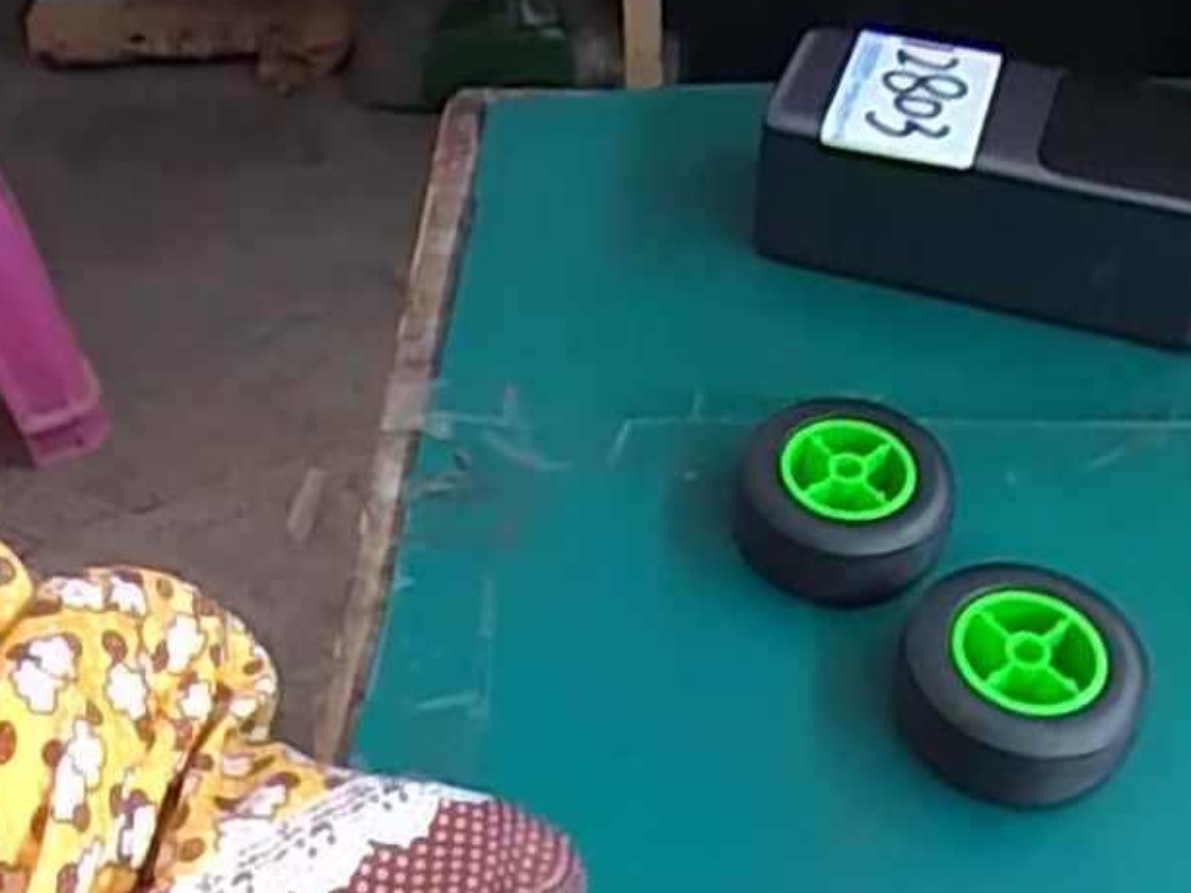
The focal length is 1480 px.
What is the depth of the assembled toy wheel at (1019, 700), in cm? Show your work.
Edges: (892, 684), (1148, 684)
True size ≈ 5.4 cm
Apparent size = 1148 - 892 = 256 px
Distance = focal length * true size / apparent size = 1480 * 5.4 / 256 = 31.2 cm
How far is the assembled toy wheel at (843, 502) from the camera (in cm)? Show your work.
Edges: (733, 502), (953, 502)
True size ≈ 5.2 cm
Apparent size = 953 - 733 = 220 px
Distance = focal length * true size / apparent size = 1480 * 5.2 / 220 = 35.0 cm
